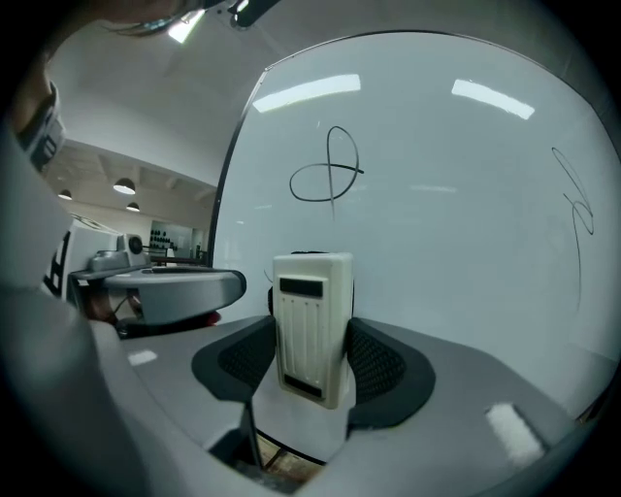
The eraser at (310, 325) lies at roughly 82 mm from the camera.
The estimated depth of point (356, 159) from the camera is 132 mm.
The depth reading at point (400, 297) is 106 mm.
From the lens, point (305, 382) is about 78 mm away.
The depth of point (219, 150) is 1979 mm.
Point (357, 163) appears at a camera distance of 131 mm.
